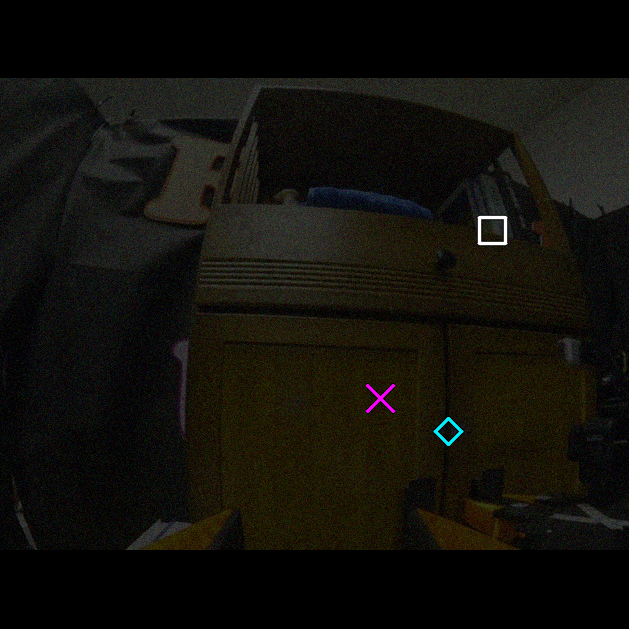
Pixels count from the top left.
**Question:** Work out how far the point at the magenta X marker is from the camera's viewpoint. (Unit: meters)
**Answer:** 0.320

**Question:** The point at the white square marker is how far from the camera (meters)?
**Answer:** 0.575

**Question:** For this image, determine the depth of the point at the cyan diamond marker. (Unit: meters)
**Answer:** 0.322

